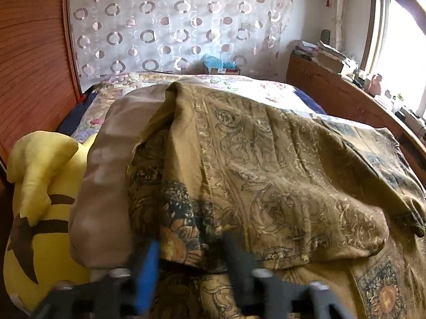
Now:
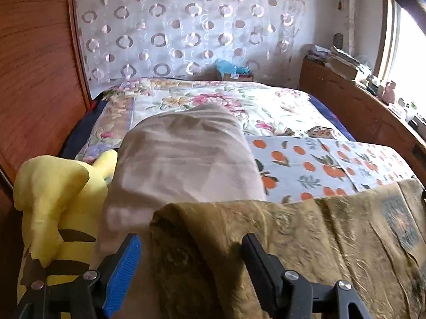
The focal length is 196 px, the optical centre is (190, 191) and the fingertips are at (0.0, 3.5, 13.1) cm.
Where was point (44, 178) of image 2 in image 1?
[37, 147]
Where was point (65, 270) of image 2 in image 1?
[51, 229]
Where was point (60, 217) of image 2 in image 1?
[49, 181]
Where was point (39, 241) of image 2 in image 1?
[28, 201]
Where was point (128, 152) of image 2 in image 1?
[113, 113]
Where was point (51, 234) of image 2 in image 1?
[39, 195]
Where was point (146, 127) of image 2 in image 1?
[130, 95]
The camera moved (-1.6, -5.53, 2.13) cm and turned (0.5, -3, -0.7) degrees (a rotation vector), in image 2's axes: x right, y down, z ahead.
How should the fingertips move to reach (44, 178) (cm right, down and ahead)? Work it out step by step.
Match in image 1: (37, 147)
Lens distortion: too large to triangulate
Depth by eye ≈ 24.9 cm
Right of the camera ≈ -23.4 cm
Down from the camera ≈ -2.0 cm
From the fingertips = (right, down, depth) - fingertips = (-23.4, -2.0, 24.9) - (0.0, 3.5, 13.1) = (-23.4, -5.5, 11.8) cm
Is that point where the fingertips would close? no
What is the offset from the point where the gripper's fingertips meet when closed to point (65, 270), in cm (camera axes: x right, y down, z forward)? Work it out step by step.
Match in image 1: (51, 229)
Lens distortion: too large to triangulate
Depth by eye ≈ 20.9 cm
Right of the camera ≈ -16.9 cm
Down from the camera ≈ 10.7 cm
From the fingertips = (right, down, depth) - fingertips = (-16.9, 10.7, 20.9) - (0.0, 3.5, 13.1) = (-16.9, 7.2, 7.8) cm
Is that point where the fingertips would close? no
